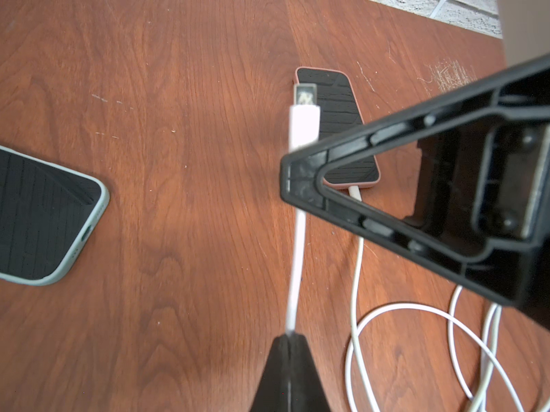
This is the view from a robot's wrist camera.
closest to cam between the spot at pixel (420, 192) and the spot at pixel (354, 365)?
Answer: spot at pixel (420, 192)
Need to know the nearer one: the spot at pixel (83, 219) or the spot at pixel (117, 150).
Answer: spot at pixel (83, 219)
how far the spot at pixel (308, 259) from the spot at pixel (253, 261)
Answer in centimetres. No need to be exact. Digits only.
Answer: 5
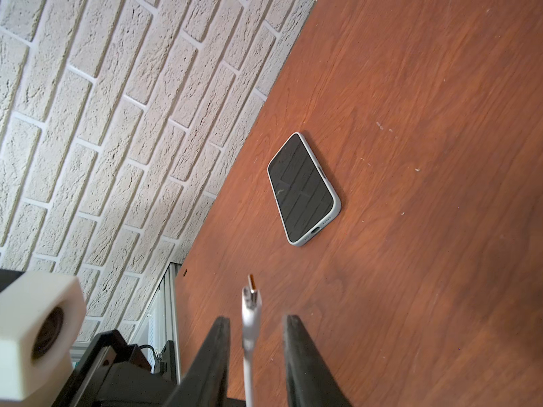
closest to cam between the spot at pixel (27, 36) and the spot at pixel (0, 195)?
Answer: spot at pixel (27, 36)
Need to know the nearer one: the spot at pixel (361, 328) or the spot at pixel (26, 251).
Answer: spot at pixel (361, 328)
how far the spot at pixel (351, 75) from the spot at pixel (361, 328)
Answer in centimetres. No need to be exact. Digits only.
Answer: 27
